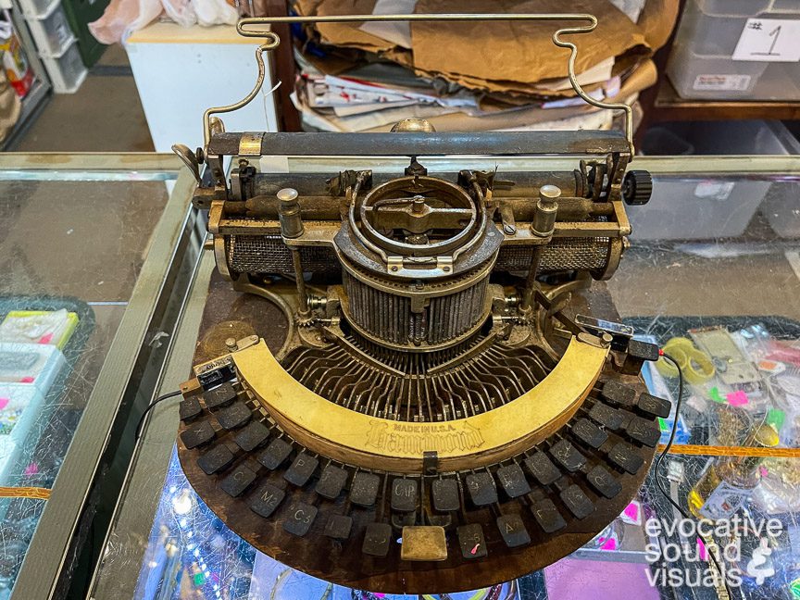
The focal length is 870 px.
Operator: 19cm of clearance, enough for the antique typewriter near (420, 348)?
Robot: No
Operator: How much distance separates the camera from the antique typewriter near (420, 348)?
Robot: 60.2cm
